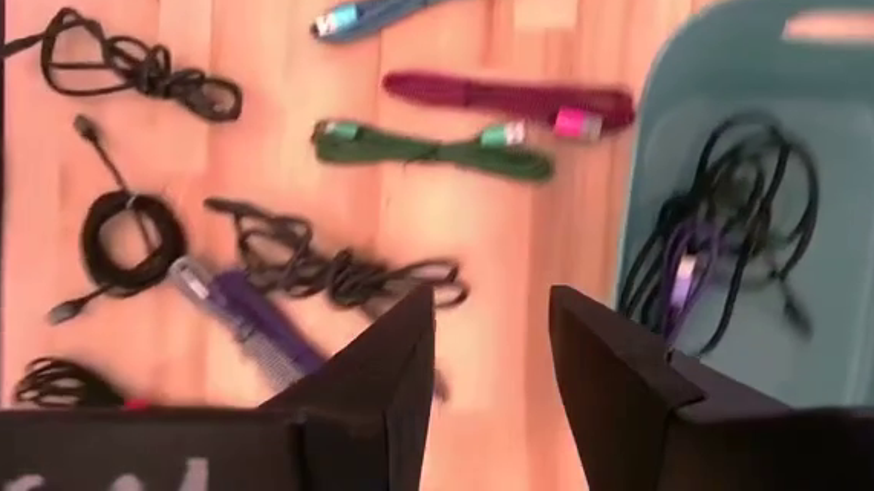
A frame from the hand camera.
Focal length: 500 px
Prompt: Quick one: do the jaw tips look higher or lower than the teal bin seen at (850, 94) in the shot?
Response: Lower

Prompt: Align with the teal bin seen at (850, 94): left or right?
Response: Right

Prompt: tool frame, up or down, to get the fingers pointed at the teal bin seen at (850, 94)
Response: Up

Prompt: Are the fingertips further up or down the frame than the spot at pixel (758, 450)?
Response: Up

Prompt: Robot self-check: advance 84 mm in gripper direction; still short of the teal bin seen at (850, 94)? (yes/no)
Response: Yes

